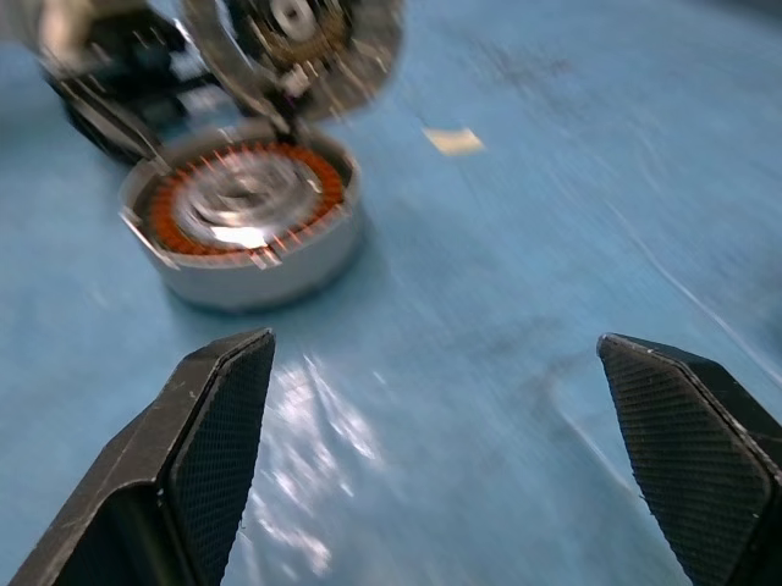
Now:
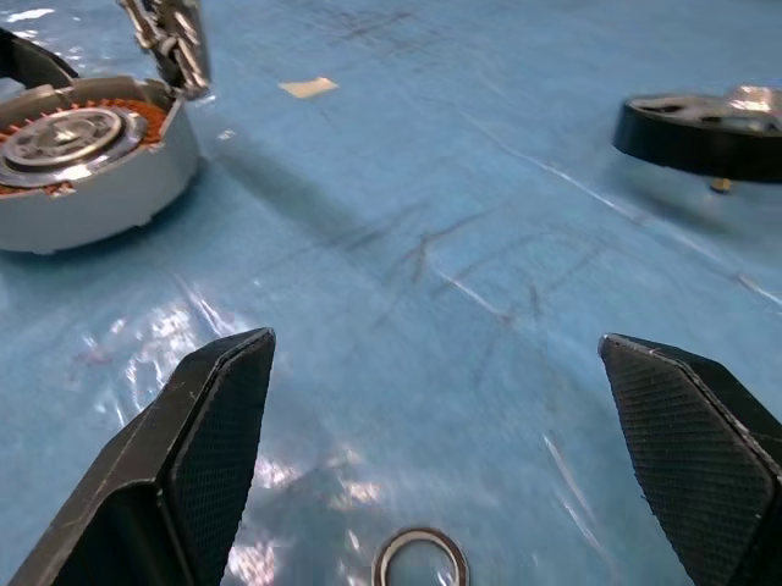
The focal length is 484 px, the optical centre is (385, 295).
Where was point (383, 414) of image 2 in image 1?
[484, 570]
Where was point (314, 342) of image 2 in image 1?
[426, 462]
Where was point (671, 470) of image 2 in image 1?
on the gripper
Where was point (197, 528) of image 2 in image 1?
on the gripper
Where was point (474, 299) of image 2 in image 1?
[596, 456]
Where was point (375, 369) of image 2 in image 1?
[483, 513]
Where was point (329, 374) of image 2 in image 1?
[436, 505]
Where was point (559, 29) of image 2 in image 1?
[737, 112]
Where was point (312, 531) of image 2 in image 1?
out of view
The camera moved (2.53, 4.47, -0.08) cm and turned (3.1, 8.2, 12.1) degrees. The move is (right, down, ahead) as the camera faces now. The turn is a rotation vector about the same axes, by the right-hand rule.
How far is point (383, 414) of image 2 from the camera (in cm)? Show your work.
Match in image 1: (484, 570)
Lens distortion: small
Without the rotation = (484, 570) rotated by (-3.1, -8.2, -12.1) degrees = (474, 577)
Shift in y = 577 - 414 = 163 px
Pixels from centre = 577 - 295 = 282 px
Depth = (focal length * move down - pixels from centre * move ahead) / shift = (484 * 4.47 - 282 * (-0.08)) / 163 = (2163.48 - (-22.56)) / 163 = 2186.04 / 163 = 13.4 cm
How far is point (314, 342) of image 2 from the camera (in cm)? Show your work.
Match in image 1: (426, 462)
Lens distortion: small
Without the rotation = (426, 462) rotated by (-3.1, -8.2, -12.1) degrees = (395, 485)
Shift in y = 485 - 342 = 143 px
Pixels from centre = 485 - 295 = 190 px
Depth = (focal length * move down - pixels from centre * move ahead) / shift = (484 * 4.47 - 190 * (-0.08)) / 143 = (2163.48 - (-15.2)) / 143 = 2178.68 / 143 = 15.2 cm
